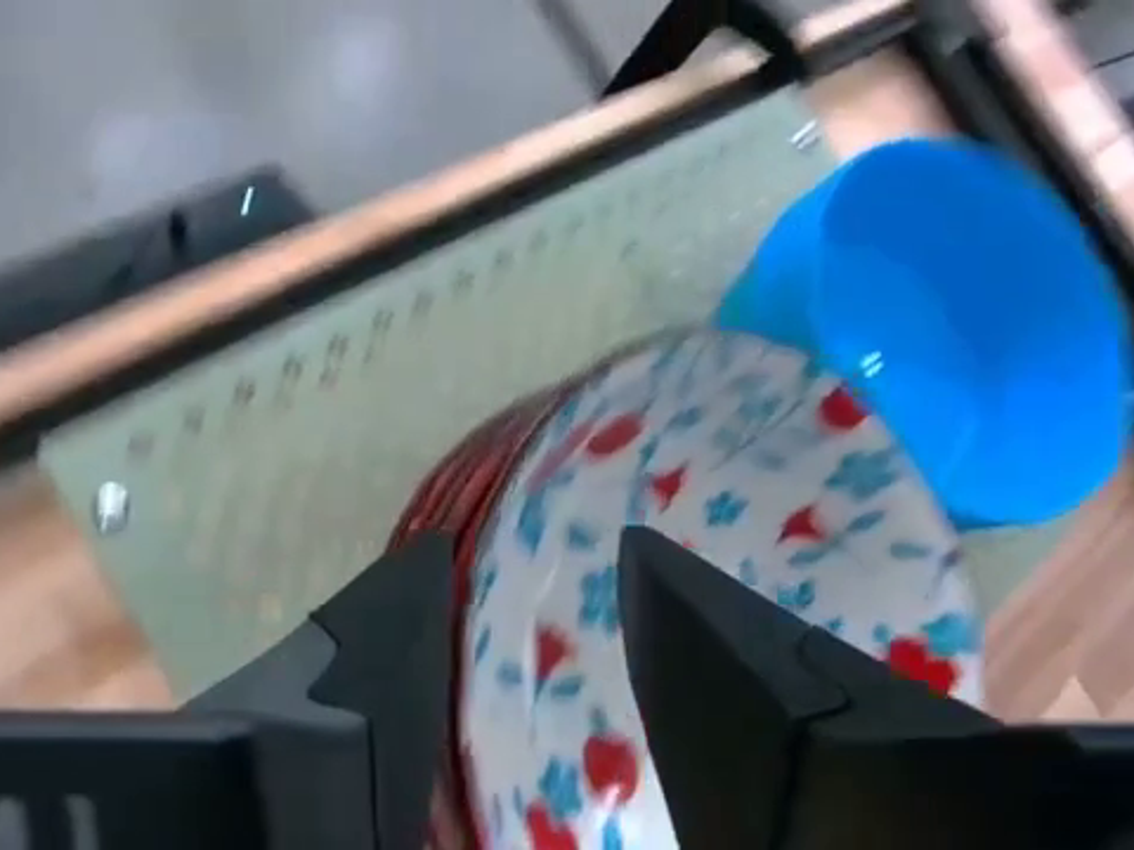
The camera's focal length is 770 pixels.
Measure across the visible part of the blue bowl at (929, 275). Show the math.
True size: about 12.4 cm
Edges: (809, 194), (1120, 455)
Apparent size = sqrt((1120 - 809)^2 + (455 - 194)^2) = 406 px
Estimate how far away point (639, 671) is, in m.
0.096
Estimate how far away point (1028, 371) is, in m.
0.264
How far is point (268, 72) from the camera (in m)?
1.334
